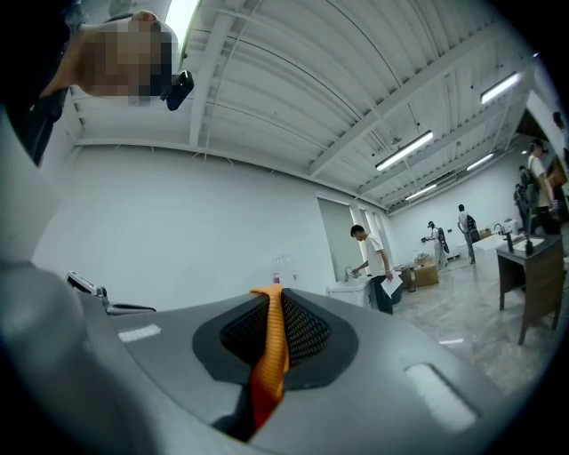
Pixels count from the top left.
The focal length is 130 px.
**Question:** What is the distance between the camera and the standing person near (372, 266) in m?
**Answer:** 1.73 meters

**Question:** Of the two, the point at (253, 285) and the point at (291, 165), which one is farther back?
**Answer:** The point at (291, 165)

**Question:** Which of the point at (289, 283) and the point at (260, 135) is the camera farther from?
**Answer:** The point at (260, 135)

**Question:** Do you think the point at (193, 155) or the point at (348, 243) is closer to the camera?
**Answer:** The point at (193, 155)

